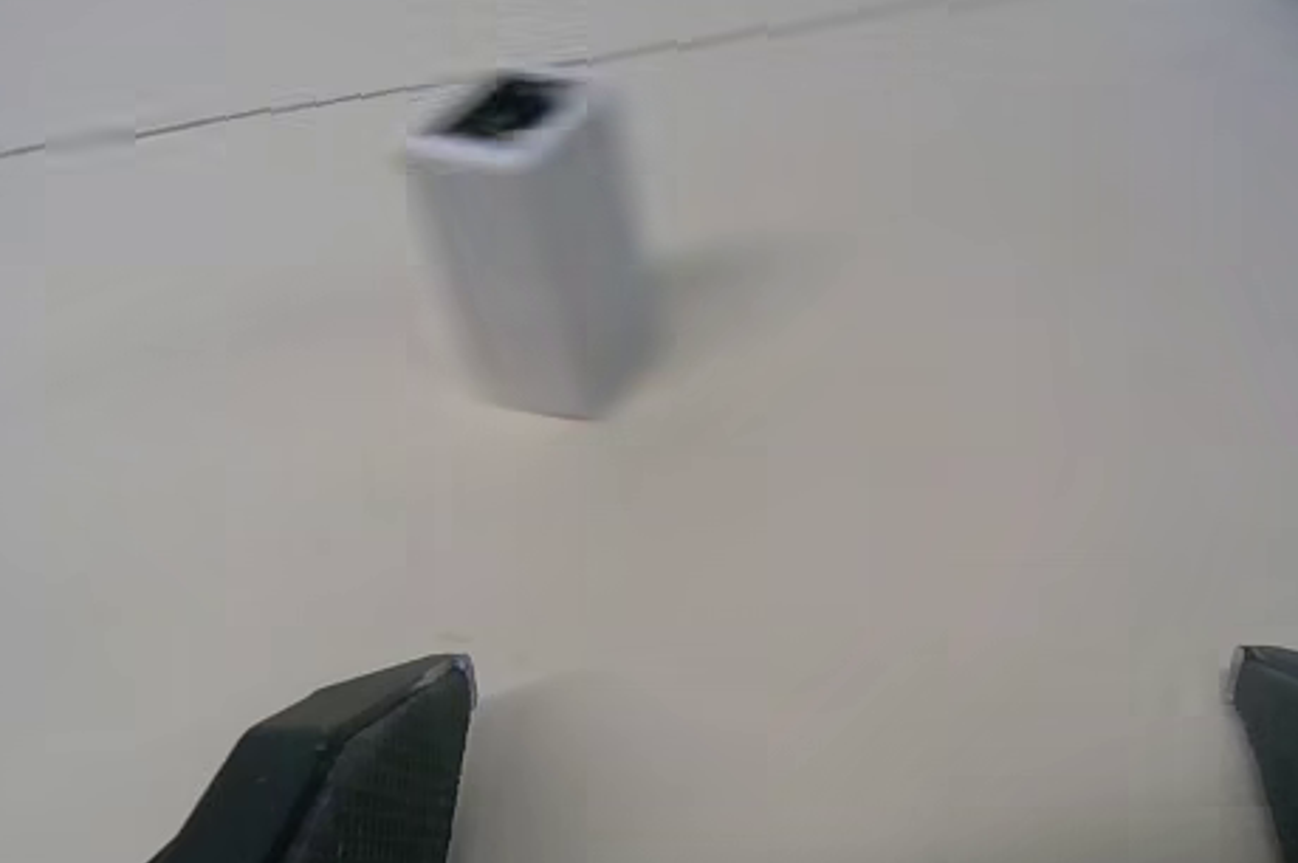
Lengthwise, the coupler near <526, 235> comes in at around 3.8 centimeters.
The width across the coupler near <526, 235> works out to 2.4 centimeters.
